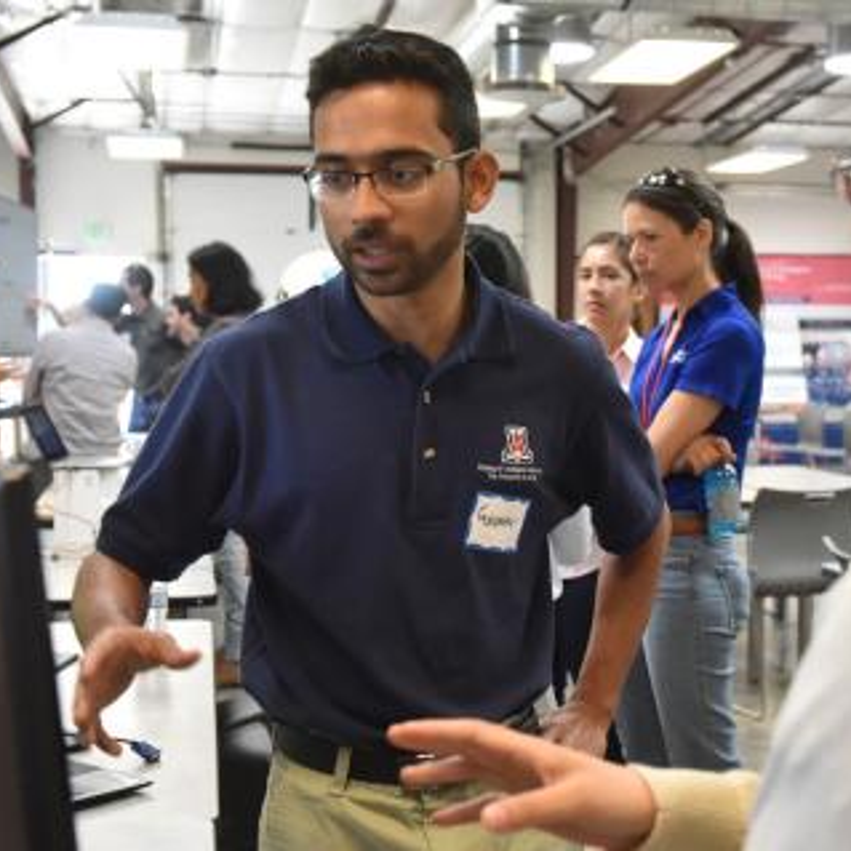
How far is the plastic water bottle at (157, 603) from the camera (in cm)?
268.9
